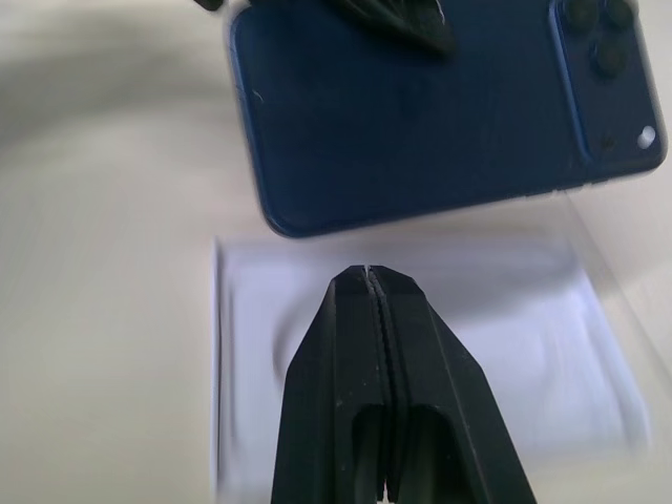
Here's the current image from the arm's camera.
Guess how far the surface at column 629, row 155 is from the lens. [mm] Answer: 143 mm.
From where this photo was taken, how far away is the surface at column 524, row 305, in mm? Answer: 208 mm.
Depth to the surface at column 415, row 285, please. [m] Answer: 0.082 m.
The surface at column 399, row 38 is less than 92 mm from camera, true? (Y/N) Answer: N.
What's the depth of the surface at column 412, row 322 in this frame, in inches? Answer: 2.8 in.
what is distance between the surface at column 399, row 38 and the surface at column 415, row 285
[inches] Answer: 3.1 in.
